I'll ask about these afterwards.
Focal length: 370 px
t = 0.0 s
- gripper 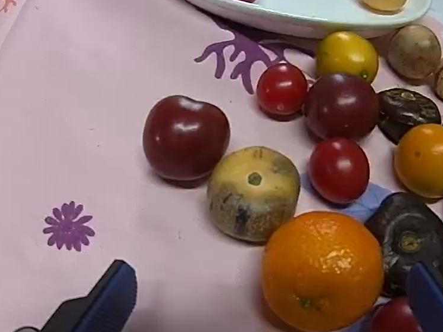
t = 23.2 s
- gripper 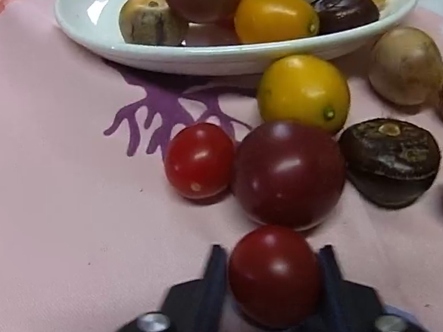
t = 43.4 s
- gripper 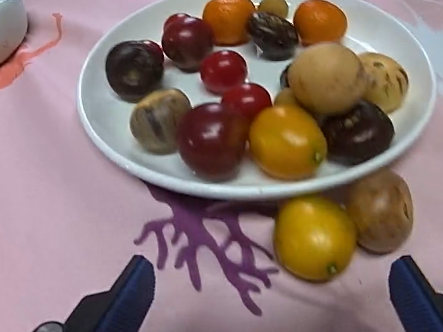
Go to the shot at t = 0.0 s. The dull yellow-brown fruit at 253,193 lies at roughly 0.14 m from the camera.
